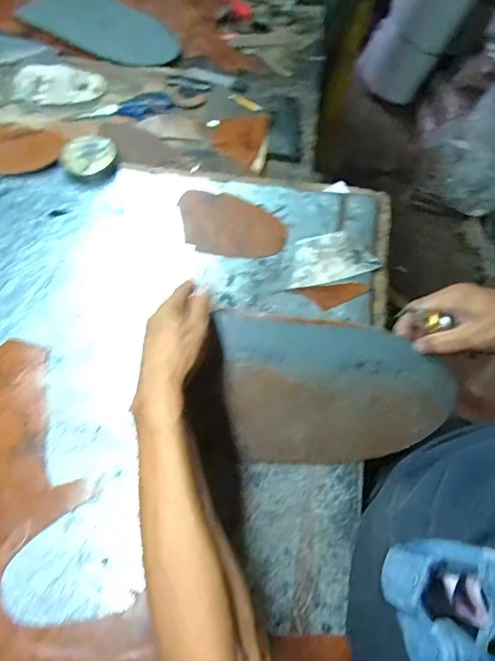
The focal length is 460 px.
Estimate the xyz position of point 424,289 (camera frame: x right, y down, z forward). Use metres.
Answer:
(0.644, -0.149, 1.678)

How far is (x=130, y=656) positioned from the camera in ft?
1.39

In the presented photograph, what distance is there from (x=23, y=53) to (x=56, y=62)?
61mm

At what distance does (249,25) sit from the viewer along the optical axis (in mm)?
914

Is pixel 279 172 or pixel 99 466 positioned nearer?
pixel 99 466

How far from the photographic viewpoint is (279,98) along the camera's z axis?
2.662 ft

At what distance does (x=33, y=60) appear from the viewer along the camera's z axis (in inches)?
32.54

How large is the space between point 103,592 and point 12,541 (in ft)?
0.34

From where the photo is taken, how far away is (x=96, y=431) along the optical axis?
20.34 inches

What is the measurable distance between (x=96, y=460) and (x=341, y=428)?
0.27 m

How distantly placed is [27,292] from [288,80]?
60.9 cm

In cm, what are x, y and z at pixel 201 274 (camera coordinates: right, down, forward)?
(-6.1, -7.4, 61.3)

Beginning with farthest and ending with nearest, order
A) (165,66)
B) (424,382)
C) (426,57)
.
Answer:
(426,57) > (165,66) > (424,382)

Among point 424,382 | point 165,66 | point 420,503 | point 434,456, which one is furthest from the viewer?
point 165,66

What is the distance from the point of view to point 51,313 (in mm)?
569

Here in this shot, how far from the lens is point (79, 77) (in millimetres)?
802

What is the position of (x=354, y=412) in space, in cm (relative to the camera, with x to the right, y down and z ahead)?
(11.4, 8.7, 48.8)

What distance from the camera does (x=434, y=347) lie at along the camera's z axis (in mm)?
446

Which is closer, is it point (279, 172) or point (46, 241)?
point (46, 241)

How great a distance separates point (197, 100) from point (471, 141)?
3.949 feet

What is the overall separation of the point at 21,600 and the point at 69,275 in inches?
14.19

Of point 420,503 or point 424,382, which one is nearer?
point 420,503

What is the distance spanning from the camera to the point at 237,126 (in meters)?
0.75
